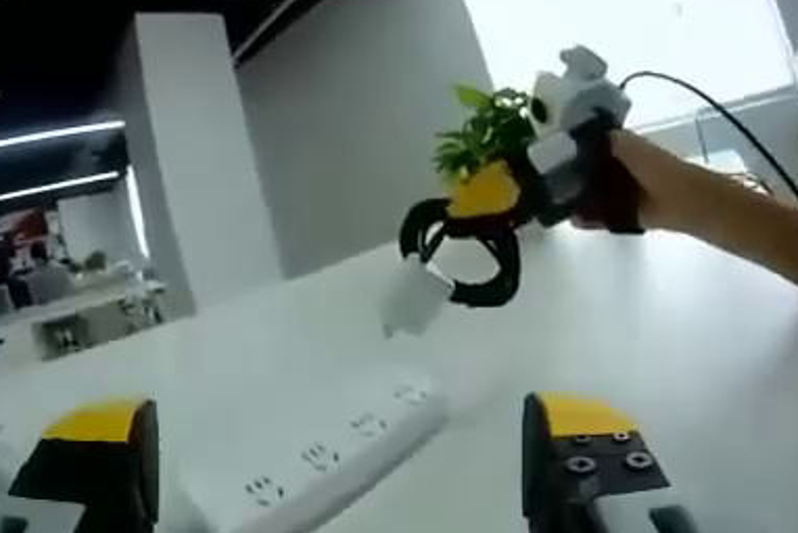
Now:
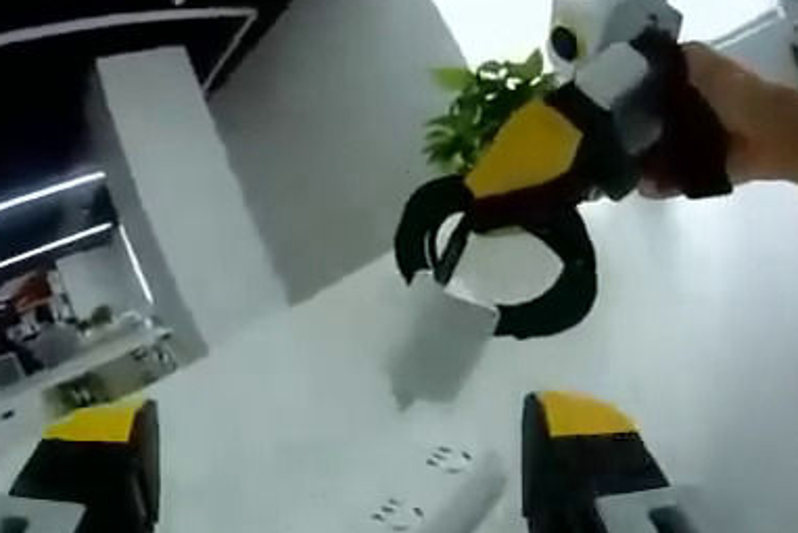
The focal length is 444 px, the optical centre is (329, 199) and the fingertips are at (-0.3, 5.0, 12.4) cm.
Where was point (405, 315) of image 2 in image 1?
[396, 276]
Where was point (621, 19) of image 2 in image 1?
[578, 105]
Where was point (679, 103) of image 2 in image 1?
[606, 169]
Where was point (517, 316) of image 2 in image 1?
[468, 291]
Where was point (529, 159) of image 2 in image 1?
[487, 198]
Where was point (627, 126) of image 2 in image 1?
[556, 185]
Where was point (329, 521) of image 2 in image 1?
[315, 423]
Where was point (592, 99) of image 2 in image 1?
[534, 166]
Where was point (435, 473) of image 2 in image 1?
[398, 402]
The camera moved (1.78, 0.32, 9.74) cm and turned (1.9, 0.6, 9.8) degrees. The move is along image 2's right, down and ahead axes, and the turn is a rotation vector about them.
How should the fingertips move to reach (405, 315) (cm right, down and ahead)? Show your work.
Same point in image 1: (396, 276)
Lens distortion: small
Without the rotation = (396, 276) rotated by (-1.9, -0.6, -9.8) degrees = (405, 279)
Parallax in y = 279 − 315 = -36 px
Pixels from centre = 279 − 199 = 80 px
Depth = (focal length × move down − pixels from centre × move ahead) ÷ parallax = (444 × 0.32 − 80 × 9.74) ÷ (-36) = (142.08 − 779.2) ÷ (-36) = -637.12 ÷ (-36) = 17.7 cm
Right of the camera ≈ 3.1 cm
Down from the camera ≈ 4.8 cm
From the fingertips = (right, down, depth) − fingertips = (3.1, 4.8, 17.7) − (-0.3, 5.0, 12.4) = (3.4, -0.2, 5.3) cm
Between the fingers? no
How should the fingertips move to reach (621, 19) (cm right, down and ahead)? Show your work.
Same point in image 1: (578, 105)
Lens distortion: too large to triangulate
Depth by eye ≈ 18.6 cm
Right of the camera ≈ 15.7 cm
Down from the camera ≈ -9.6 cm
From the fingertips = (right, down, depth) − fingertips = (15.7, -9.6, 18.6) − (-0.3, 5.0, 12.4) = (16.0, -14.6, 6.2) cm
Between the fingers? no
